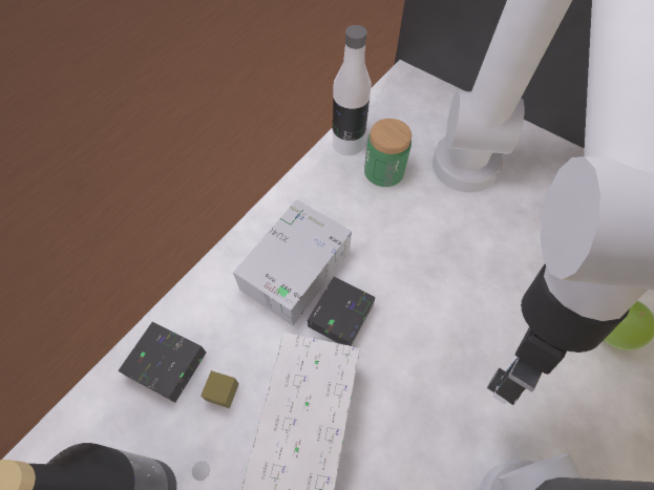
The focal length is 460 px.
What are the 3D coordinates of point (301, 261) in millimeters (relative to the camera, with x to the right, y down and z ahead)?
(-36, 24, 663)

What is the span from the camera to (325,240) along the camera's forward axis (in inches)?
26.78

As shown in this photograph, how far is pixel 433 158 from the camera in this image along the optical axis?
0.826 metres

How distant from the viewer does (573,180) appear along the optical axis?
32.7cm

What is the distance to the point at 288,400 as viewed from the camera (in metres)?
0.549

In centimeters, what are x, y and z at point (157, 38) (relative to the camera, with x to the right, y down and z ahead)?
(-85.9, -105.0, 234.6)

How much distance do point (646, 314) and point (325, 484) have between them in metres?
0.479

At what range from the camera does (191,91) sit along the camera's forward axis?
2.161 m

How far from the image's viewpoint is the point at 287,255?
66.8cm

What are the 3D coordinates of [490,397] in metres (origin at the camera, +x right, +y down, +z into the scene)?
(0.225, 0.209, 0.634)

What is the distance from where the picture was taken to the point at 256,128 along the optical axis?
6.733 feet

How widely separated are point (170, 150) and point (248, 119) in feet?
1.211

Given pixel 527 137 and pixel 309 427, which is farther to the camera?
pixel 527 137

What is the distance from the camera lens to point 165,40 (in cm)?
233.8

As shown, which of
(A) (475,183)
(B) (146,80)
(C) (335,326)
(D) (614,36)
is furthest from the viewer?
(B) (146,80)

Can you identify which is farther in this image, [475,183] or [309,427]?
[475,183]

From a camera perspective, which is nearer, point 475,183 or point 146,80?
point 475,183

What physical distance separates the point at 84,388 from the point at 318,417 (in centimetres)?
33.8

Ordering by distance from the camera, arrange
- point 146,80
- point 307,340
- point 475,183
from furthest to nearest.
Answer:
point 146,80
point 475,183
point 307,340

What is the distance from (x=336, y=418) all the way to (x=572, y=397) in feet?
1.116

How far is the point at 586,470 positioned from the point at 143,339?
0.608 m

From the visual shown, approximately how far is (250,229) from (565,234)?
0.524 metres

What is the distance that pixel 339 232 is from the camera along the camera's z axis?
688mm
